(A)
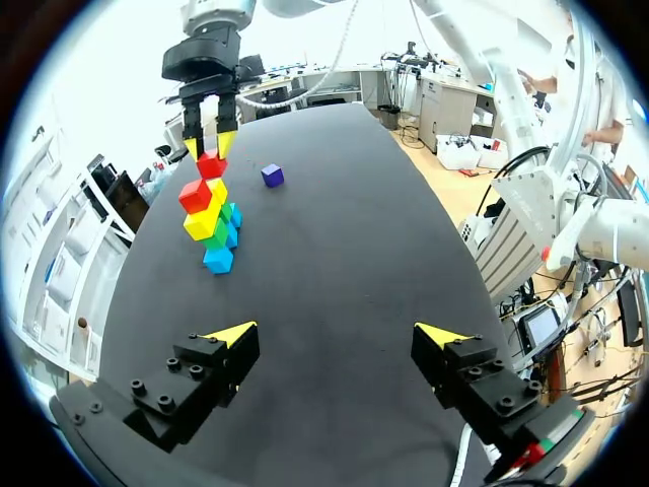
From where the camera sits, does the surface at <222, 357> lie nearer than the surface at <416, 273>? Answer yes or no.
yes

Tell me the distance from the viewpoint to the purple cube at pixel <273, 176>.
roughly 0.370 m

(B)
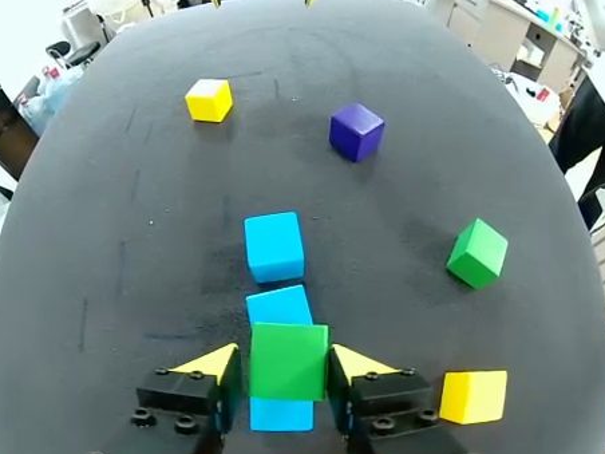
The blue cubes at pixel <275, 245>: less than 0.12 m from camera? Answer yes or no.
no

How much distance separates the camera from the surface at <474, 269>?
roughly 0.157 m

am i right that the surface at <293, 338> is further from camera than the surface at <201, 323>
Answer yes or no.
no

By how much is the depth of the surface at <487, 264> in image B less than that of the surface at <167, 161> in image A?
1.492 m

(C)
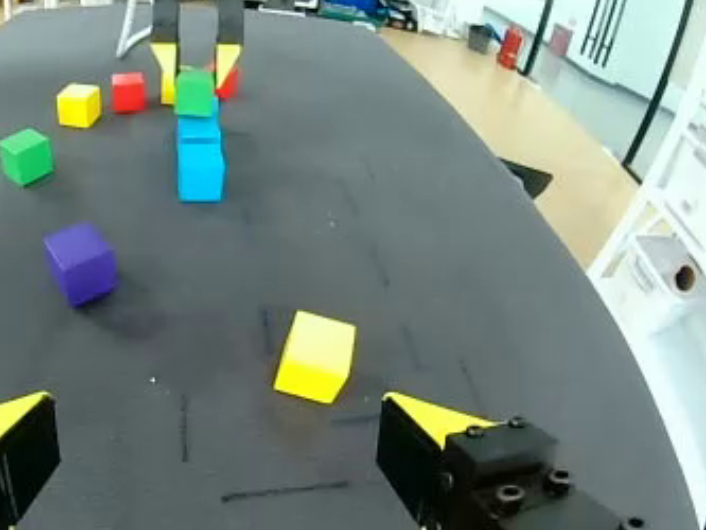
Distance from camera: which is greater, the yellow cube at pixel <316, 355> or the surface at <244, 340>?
the surface at <244, 340>

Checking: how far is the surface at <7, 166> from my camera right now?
roughly 0.250 m

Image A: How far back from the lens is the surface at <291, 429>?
roughly 0.154 m

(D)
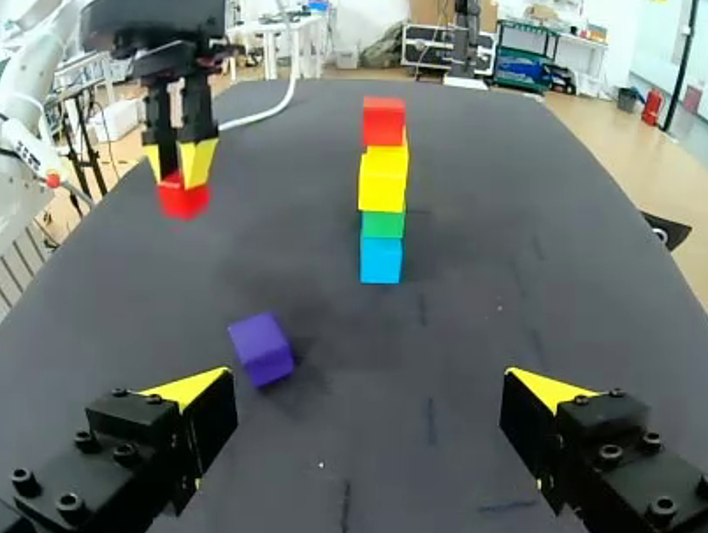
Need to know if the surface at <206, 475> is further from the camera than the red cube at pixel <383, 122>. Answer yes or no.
no

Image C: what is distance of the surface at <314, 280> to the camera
roughly 0.275 m

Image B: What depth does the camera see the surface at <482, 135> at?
roughly 0.246 m

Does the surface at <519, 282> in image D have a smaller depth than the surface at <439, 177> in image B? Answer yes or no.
no

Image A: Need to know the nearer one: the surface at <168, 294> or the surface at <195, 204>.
the surface at <195, 204>

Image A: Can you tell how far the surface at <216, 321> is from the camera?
roughly 0.235 m

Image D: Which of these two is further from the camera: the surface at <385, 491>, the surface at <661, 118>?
the surface at <661, 118>

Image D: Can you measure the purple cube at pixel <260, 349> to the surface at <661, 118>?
roughly 4.637 m

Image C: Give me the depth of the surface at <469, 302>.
roughly 0.303 m

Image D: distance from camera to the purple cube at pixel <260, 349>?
roughly 0.203 m

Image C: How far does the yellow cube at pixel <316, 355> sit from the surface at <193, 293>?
roughly 0.088 m

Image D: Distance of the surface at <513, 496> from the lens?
roughly 0.158 m

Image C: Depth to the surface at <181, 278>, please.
roughly 0.245 m

